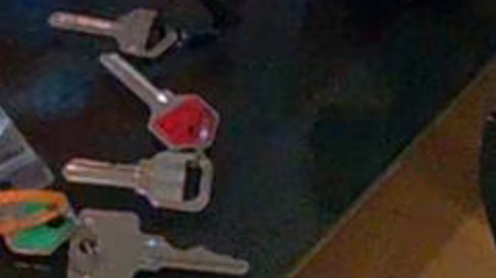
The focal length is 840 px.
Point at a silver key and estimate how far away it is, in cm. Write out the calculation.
Pixel: (114, 250)
Opposite edges: (71, 248), (243, 259)
Size in pixels = sqrt((243 - 71)**2 + (259 - 248)**2) = 172 px
True size ~ 5.2 cm
Distance from the camera = focal length * true size / size in pixels = 840 * 5.2 / 172 = 25.4 cm
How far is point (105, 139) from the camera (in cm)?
28.2
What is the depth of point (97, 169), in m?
0.270
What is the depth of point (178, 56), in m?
0.303
